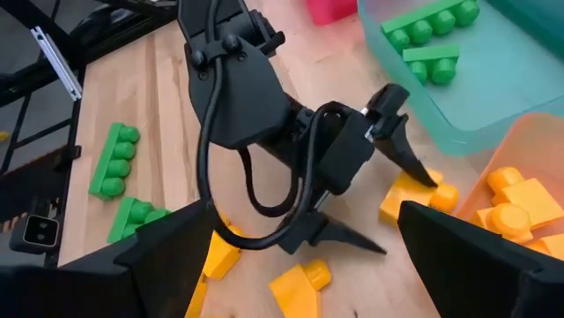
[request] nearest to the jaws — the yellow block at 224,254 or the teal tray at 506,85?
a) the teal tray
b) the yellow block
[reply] b) the yellow block
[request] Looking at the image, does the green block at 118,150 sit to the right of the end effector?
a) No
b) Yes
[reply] a) No
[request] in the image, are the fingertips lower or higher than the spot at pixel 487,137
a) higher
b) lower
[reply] b) lower
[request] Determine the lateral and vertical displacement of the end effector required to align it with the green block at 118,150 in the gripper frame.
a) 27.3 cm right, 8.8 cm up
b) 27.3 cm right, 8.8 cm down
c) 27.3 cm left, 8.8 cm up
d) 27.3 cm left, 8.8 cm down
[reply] d) 27.3 cm left, 8.8 cm down
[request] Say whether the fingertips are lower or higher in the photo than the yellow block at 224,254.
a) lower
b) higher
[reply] b) higher
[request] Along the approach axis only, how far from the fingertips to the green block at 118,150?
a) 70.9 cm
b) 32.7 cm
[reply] b) 32.7 cm
